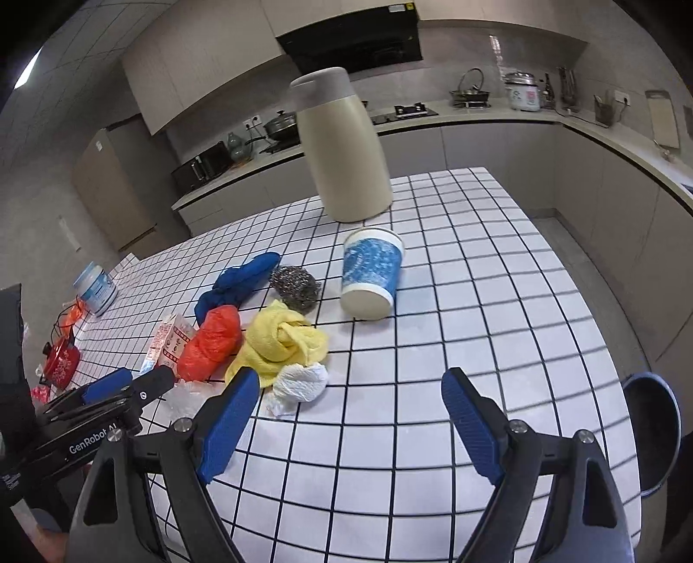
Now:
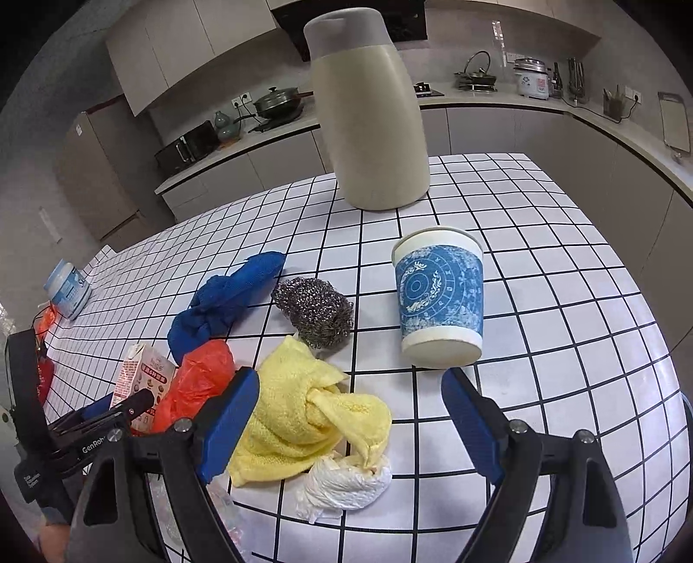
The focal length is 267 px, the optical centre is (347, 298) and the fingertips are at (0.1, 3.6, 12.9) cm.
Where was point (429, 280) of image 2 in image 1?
[355, 259]
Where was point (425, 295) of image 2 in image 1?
[352, 267]
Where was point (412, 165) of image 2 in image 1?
[374, 187]
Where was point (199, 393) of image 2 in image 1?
[216, 333]
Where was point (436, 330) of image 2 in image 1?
[354, 285]
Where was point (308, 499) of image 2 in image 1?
[273, 393]
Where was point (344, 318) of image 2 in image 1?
[312, 289]
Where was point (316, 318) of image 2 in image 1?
[292, 287]
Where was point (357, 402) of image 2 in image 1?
[308, 330]
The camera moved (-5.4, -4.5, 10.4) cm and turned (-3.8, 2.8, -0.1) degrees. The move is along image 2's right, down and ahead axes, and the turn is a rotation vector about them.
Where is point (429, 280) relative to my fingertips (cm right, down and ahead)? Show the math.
Match in image 1: (355, 259)
Lens distortion: small
With the camera's turn undone = (355, 259) rotated by (3.8, -2.8, 0.1) degrees = (342, 241)
Shift in x = 342 - 429 = -87 px
Pixels from centre = 342 - 347 = -5 px
Depth = (focal length × move right - pixels from centre × move ahead) / shift = (267 × (-5.4) - (-5) × 10.4) / (-87) = (-1441.8 - (-52)) / (-87) = -1389.8 / (-87) = 16.0 cm
Right of the camera ≈ 5.1 cm
Down from the camera ≈ -1.1 cm
Offset = (right, down, depth) - fingertips = (5.1, -1.1, 16.0) - (0.1, 3.6, 12.9) = (5.0, -4.7, 3.1) cm
Is that point where the fingertips would close? no
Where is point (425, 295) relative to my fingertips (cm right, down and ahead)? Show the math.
Match in image 1: (352, 267)
Lens distortion: small
With the camera's turn undone = (352, 267) rotated by (3.8, -2.8, 0.1) degrees = (339, 249)
Shift in x = 339 - 425 = -86 px
Pixels from centre = 339 - 347 = -8 px
Depth = (focal length × move right - pixels from centre × move ahead) / shift = (267 × (-5.4) - (-8) × 10.4) / (-86) = (-1441.8 - (-83.2)) / (-86) = -1358.6 / (-86) = 15.8 cm
Right of the camera ≈ 4.8 cm
Down from the camera ≈ -0.2 cm
Offset = (right, down, depth) - fingertips = (4.8, -0.2, 15.8) - (0.1, 3.6, 12.9) = (4.7, -3.8, 2.9) cm
Is that point where the fingertips would close? no
